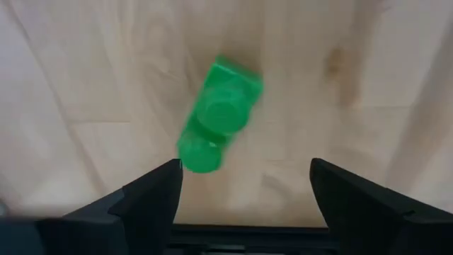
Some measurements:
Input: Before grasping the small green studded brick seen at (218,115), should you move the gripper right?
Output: no
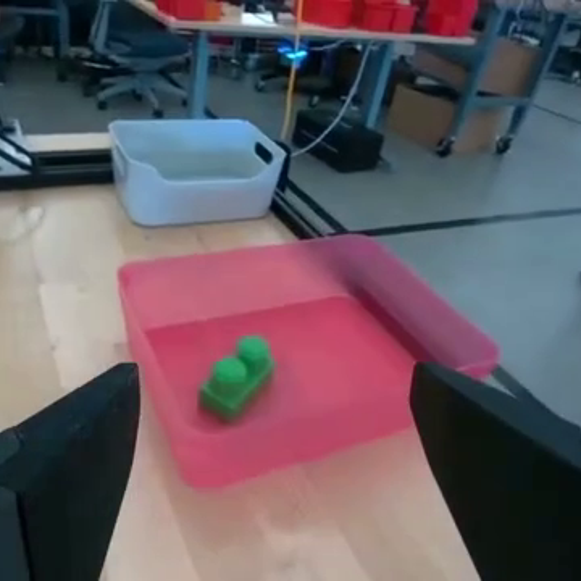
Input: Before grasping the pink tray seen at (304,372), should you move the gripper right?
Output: yes
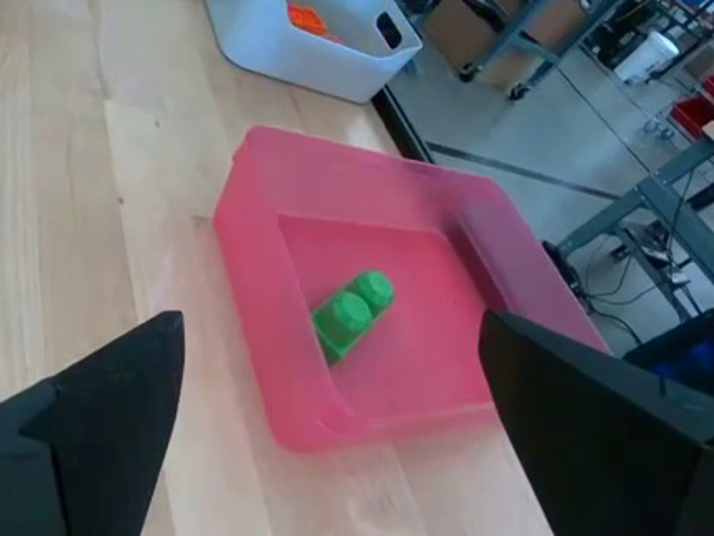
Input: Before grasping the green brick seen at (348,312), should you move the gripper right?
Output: yes
